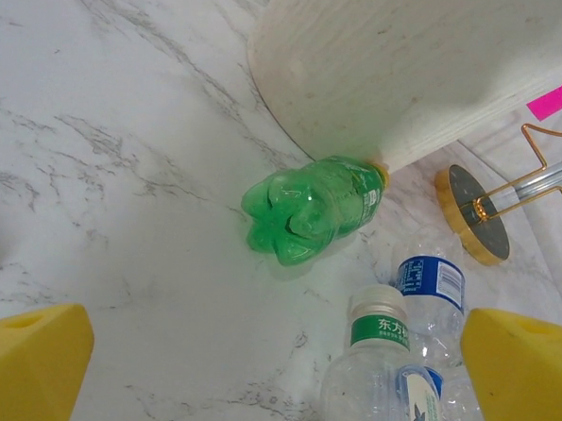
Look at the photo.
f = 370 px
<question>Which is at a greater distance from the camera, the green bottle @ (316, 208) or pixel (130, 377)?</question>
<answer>green bottle @ (316, 208)</answer>
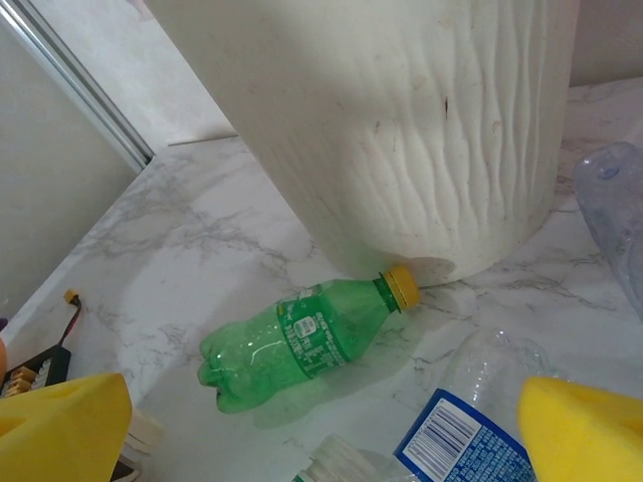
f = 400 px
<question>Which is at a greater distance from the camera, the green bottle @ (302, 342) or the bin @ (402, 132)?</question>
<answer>green bottle</answer>
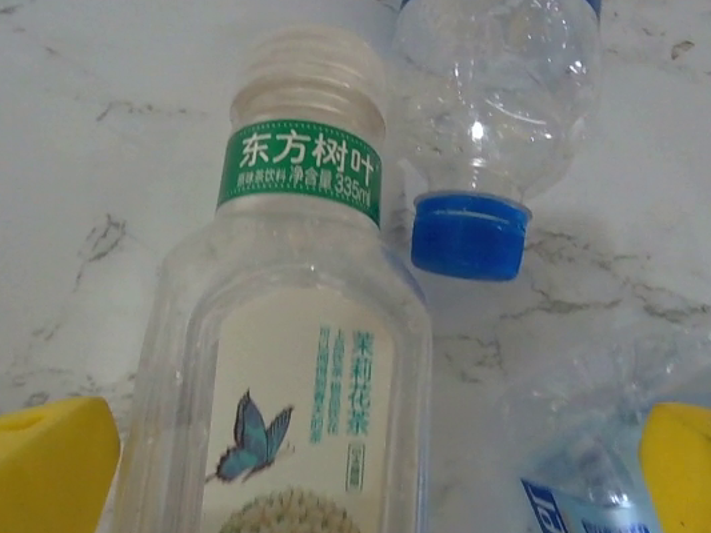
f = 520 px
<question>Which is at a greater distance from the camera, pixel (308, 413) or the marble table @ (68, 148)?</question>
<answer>marble table @ (68, 148)</answer>
